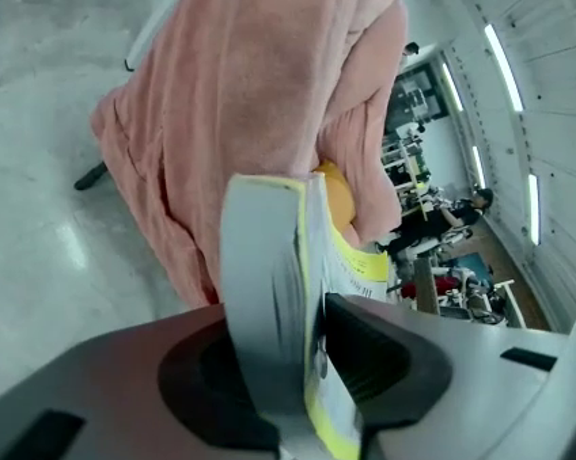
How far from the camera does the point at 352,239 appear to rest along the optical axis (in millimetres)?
618

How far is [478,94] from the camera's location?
2.81 metres

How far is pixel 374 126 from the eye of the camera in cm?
49.7

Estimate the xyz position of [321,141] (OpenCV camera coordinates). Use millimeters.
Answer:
(93, -248, 536)

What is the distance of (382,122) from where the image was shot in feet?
1.67

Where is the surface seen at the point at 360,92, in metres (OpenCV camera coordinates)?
(0.192, -0.360, 0.445)

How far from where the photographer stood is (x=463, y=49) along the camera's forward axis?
2371mm

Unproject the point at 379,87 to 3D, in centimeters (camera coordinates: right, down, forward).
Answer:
(25.1, -38.5, 44.2)

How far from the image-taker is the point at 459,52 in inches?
101.61

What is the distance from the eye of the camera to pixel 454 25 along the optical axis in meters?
2.11

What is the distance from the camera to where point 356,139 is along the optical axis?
0.51 metres

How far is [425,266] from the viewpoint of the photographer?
0.74 metres
